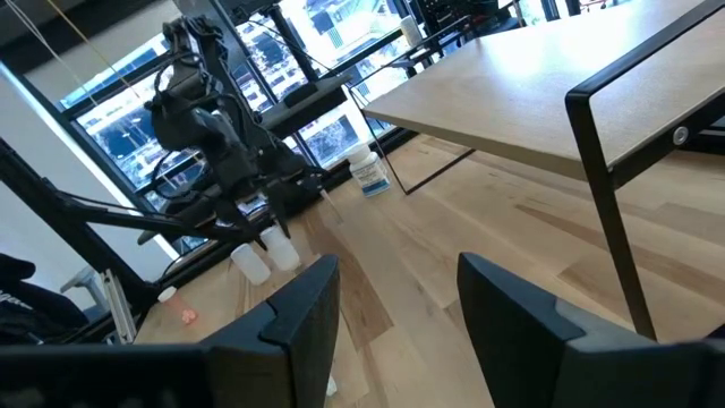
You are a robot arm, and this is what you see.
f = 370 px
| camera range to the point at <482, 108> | 25.9 cm. |
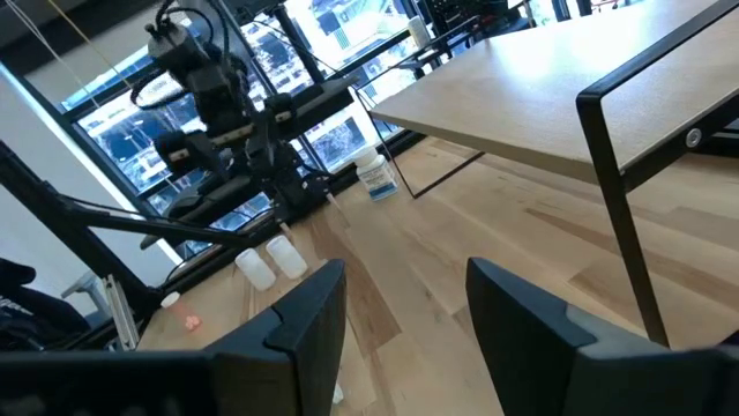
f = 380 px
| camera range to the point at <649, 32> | 23.4 cm. |
